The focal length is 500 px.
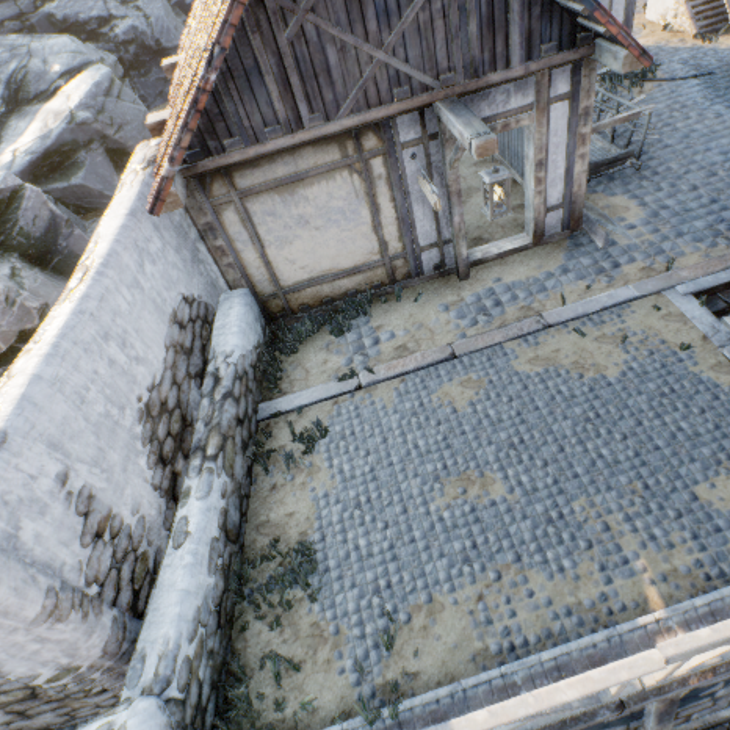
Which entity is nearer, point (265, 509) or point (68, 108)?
point (265, 509)

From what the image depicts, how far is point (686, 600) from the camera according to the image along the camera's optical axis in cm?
462

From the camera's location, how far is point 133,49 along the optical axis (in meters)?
16.9

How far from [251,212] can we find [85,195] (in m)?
7.93

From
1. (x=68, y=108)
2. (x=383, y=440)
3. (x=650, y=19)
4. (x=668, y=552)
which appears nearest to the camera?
(x=668, y=552)

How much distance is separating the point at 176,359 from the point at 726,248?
8179mm

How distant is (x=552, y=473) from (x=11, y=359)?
24.6ft

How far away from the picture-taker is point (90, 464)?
4.62 meters

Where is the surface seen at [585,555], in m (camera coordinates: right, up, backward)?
(2.28, -1.94, -5.17)

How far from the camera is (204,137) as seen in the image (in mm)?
5888

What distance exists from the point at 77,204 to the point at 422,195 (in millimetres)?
9856

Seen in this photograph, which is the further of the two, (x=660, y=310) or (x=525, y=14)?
(x=660, y=310)

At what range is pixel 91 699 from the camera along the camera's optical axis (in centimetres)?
487

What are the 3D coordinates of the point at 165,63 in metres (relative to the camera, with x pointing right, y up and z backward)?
(-3.71, 5.66, -9.26)

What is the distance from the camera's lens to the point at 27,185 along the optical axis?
889cm

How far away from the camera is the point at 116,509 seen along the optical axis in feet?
16.0

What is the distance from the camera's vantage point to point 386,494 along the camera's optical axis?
241 inches

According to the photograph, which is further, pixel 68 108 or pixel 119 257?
pixel 68 108

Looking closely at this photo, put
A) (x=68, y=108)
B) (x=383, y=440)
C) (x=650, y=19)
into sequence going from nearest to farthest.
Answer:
(x=383, y=440) → (x=68, y=108) → (x=650, y=19)

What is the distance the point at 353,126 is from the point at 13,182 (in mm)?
6427

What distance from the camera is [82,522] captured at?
4.42 metres

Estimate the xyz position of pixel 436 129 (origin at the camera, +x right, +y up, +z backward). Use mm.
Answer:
(986, 3229, -6612)

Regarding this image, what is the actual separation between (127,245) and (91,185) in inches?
323
